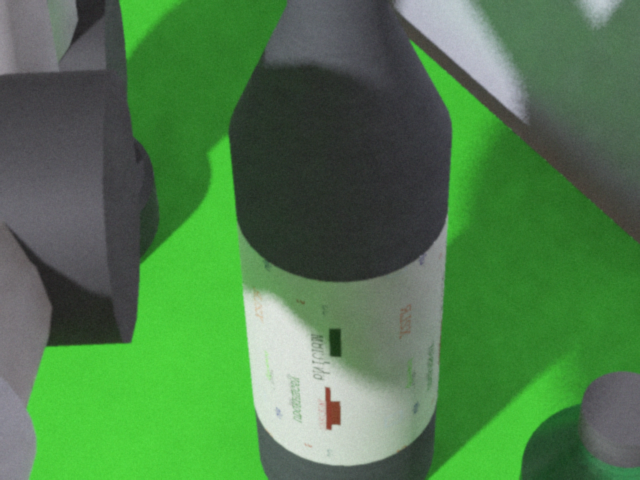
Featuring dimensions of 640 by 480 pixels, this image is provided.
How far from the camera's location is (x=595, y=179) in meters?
0.75

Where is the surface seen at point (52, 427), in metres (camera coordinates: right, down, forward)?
(-0.118, 0.083, 0.635)

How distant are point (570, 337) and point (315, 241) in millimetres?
224

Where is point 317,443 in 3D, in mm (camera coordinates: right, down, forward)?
(-1, 79, 562)

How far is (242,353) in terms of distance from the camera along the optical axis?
66.0cm

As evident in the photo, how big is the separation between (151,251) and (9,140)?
0.36 metres

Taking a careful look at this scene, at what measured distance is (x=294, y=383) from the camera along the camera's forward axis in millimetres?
539

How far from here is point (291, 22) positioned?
447mm

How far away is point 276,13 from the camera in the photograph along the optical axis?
0.83 m

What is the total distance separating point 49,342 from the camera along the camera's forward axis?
14.46 inches

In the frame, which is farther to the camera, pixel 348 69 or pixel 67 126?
pixel 348 69

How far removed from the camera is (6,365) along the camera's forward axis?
324mm

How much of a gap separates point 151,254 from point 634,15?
0.26 meters

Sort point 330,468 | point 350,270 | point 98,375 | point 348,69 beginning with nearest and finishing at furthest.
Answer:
point 348,69, point 350,270, point 330,468, point 98,375

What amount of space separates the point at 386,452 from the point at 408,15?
34.7 cm

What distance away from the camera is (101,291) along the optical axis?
1.153 feet

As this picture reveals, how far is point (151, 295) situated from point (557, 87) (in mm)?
234

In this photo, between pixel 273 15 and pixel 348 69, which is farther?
pixel 273 15

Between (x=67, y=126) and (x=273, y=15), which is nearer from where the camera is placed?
(x=67, y=126)

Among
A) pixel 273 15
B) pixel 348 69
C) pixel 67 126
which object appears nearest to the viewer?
pixel 67 126

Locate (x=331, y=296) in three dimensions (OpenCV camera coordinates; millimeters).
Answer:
(4, 19, 495)

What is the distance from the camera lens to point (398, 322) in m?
0.51

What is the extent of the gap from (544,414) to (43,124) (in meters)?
0.34
